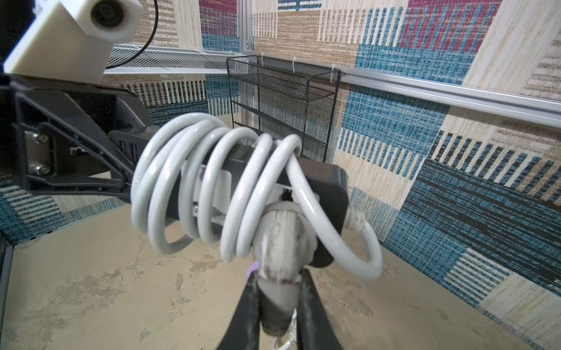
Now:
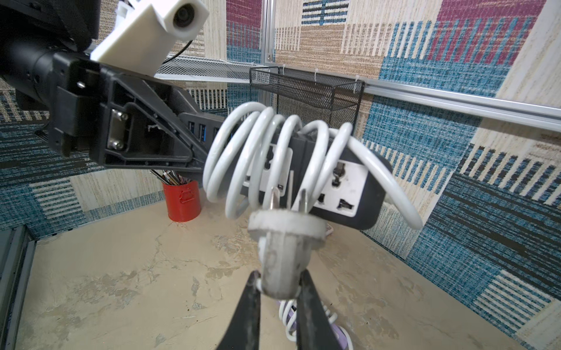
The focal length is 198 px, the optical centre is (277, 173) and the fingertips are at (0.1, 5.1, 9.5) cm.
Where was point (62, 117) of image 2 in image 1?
out of view
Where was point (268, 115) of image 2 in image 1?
[198, 132]
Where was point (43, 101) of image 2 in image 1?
out of view
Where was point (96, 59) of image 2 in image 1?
[9, 70]
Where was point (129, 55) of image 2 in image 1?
[50, 63]
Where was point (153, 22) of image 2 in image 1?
[70, 23]
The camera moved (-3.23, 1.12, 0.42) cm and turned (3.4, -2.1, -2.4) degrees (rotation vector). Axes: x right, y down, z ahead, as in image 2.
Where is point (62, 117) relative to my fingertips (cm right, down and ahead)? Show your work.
Same point in image 1: out of view, so can't triangulate
Depth by eye ≈ 13.0 cm
Right of the camera ≈ -14.2 cm
Down from the camera ≈ -3.4 cm
From the fingertips = (right, down, depth) - fingertips = (-14.2, -3.4, 13.0) - (0.1, 5.1, 9.5) = (-14.3, -8.5, 3.5) cm
Between the fingers? no
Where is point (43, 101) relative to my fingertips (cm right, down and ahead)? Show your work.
Same point in image 1: out of view, so can't triangulate
Depth by eye ≈ 13.7 cm
Right of the camera ≈ -16.2 cm
Down from the camera ≈ -4.6 cm
From the fingertips = (right, down, depth) - fingertips = (-16.2, -4.6, 13.7) - (0.1, 5.1, 9.5) = (-16.3, -9.7, 4.2) cm
Between the fingers? no
